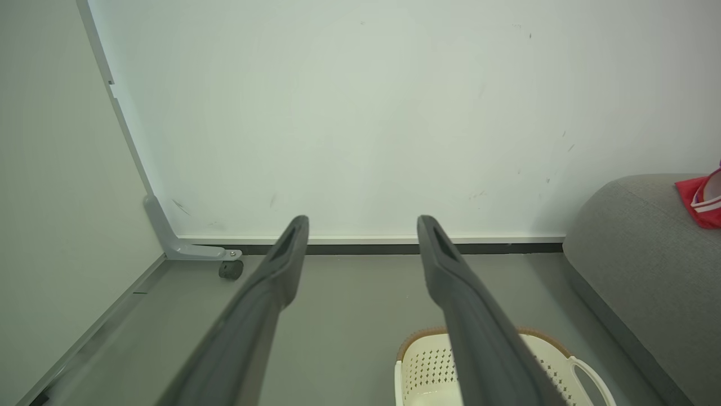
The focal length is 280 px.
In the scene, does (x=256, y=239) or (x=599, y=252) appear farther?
(x=256, y=239)

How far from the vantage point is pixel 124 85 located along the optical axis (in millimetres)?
611

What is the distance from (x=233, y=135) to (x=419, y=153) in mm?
474

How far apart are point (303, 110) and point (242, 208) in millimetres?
337

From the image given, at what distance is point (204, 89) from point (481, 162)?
0.710 metres

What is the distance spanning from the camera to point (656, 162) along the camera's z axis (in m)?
0.723

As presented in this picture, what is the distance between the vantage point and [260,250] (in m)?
0.845

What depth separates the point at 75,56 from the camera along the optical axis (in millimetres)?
505

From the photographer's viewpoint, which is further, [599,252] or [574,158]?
[574,158]

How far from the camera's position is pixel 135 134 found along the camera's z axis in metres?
0.664

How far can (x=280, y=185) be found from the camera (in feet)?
2.468

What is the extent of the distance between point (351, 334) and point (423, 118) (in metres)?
0.549

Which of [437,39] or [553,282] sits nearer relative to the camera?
[437,39]

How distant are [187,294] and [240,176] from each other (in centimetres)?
35.1

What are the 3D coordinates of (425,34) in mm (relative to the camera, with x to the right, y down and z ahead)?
(135, -388, 576)

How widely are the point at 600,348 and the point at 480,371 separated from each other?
791mm

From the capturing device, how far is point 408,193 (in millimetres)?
770

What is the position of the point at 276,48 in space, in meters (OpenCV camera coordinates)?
(-0.187, -0.365, 0.586)

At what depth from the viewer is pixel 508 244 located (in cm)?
85.3

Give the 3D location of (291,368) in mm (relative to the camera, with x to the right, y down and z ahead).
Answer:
(-151, 326, 576)

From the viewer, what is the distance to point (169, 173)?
0.729m
